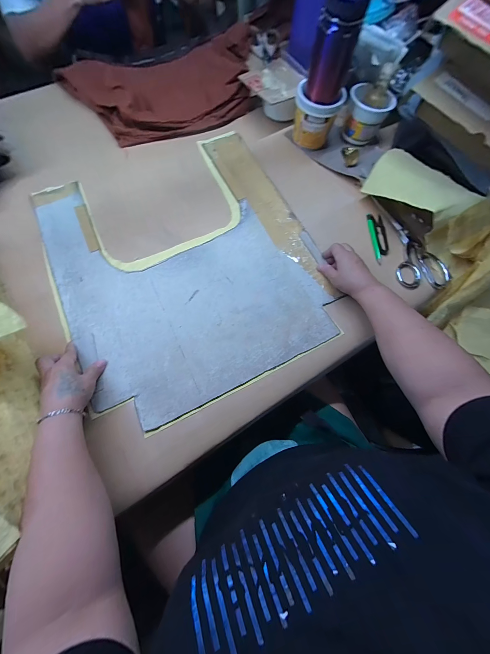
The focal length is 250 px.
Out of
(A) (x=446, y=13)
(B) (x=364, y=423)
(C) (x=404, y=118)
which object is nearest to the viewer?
(A) (x=446, y=13)

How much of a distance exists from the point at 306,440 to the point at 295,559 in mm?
226

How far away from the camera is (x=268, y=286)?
45.4 cm

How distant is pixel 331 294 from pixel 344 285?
3.9 centimetres

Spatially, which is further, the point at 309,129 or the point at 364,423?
the point at 364,423

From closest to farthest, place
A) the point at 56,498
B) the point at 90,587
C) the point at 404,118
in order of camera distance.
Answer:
the point at 90,587, the point at 56,498, the point at 404,118

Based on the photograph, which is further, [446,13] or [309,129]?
[309,129]

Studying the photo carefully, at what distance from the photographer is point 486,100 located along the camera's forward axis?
1.170 ft

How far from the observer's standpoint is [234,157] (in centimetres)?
55.4

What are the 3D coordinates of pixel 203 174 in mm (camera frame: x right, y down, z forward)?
(-90, -326, 540)

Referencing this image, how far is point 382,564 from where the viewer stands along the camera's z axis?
16.3 centimetres

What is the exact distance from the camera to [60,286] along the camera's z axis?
435mm

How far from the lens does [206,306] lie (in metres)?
0.436

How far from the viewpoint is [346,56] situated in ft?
1.397

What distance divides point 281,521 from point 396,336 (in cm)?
26.9

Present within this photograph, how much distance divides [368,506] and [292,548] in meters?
0.065

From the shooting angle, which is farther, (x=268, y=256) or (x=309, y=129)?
(x=309, y=129)

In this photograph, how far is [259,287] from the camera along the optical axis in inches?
17.82

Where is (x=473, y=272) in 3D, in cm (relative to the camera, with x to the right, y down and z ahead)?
(39.7, -9.5, 43.6)

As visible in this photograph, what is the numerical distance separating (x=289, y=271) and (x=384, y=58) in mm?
445

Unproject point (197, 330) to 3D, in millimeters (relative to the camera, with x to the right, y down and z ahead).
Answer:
(-80, 7, 421)

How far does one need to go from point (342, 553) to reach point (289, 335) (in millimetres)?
283

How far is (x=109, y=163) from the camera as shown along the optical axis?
53.9 centimetres
